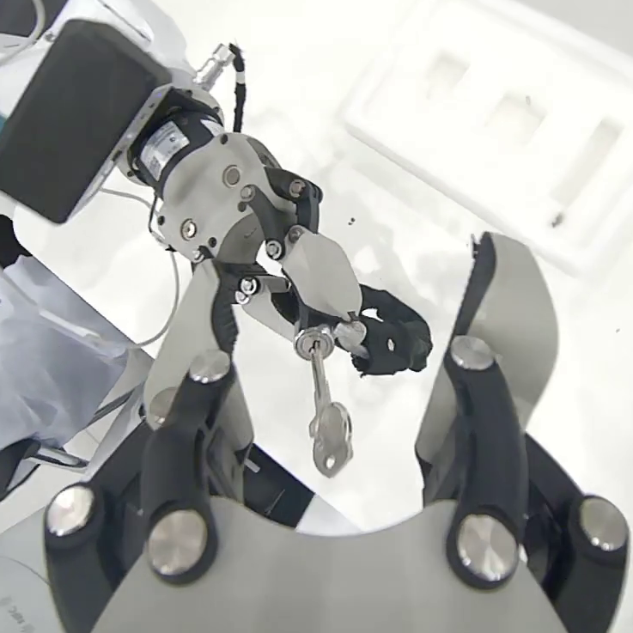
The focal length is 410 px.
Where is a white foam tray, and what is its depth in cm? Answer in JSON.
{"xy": [530, 122], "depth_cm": 42.3}
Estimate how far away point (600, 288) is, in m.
0.426
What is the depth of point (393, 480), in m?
0.461
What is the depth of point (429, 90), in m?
0.445
